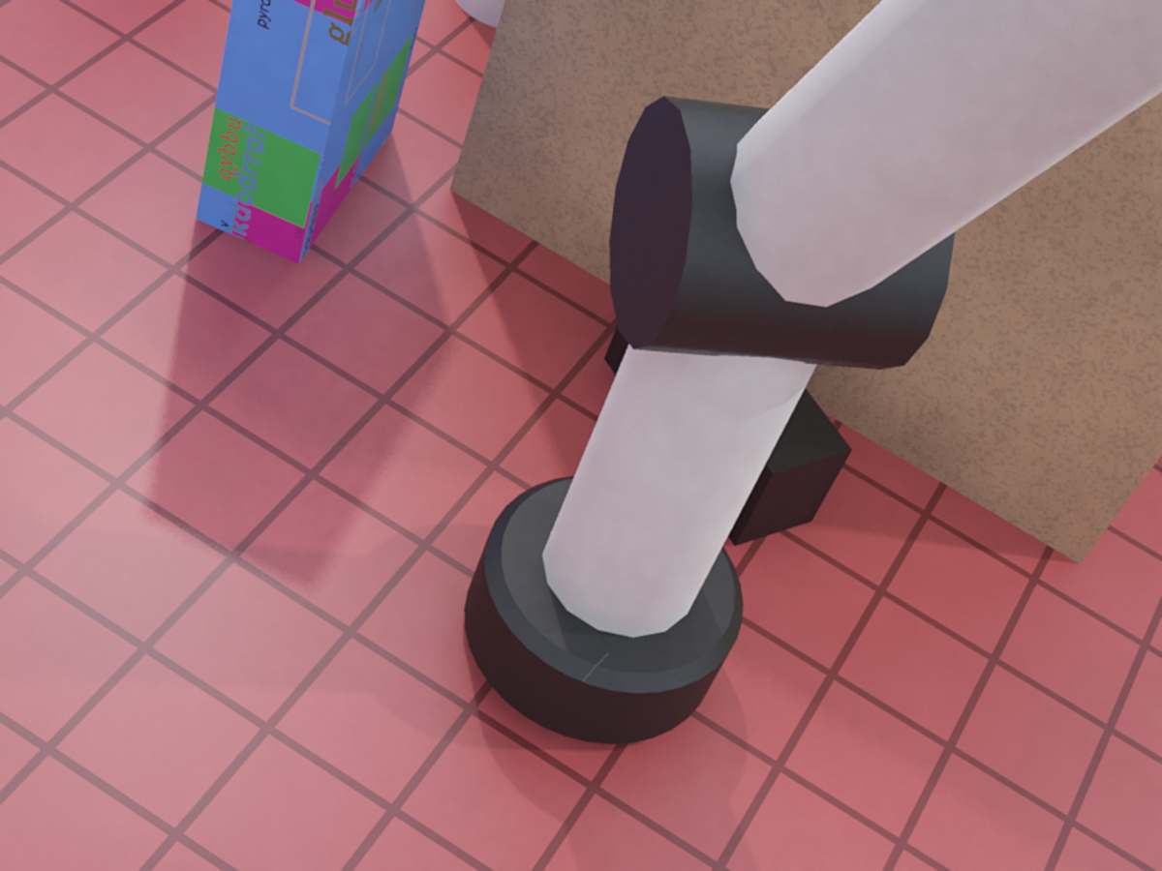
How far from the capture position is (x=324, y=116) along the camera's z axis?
624 mm

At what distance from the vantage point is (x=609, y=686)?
551 millimetres

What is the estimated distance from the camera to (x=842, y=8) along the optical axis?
0.60 metres

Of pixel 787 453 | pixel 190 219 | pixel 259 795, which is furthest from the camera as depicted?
pixel 190 219

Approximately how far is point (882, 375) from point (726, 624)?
0.14 meters

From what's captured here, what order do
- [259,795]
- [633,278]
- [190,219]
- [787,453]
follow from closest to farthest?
1. [633,278]
2. [259,795]
3. [787,453]
4. [190,219]

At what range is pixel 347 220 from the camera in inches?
27.27

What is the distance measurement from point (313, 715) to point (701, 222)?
0.20m

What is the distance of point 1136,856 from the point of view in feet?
1.97

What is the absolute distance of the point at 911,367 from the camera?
663 mm

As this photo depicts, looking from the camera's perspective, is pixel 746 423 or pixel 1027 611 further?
pixel 1027 611

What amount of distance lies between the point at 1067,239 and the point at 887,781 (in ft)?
0.57

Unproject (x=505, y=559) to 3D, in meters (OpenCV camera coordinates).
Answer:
(-0.022, 0.036, 0.566)

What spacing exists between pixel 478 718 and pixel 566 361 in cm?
15.2

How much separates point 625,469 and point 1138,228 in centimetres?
18.7

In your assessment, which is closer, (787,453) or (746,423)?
(746,423)

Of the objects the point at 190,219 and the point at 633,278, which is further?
the point at 190,219

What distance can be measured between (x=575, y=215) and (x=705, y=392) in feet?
0.73

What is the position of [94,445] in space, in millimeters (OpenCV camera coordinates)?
(-148, 3, 598)

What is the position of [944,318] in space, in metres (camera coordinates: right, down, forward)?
(0.119, -0.038, 0.645)

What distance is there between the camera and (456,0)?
792 millimetres

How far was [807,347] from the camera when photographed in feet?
1.53

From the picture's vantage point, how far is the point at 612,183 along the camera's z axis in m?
0.68
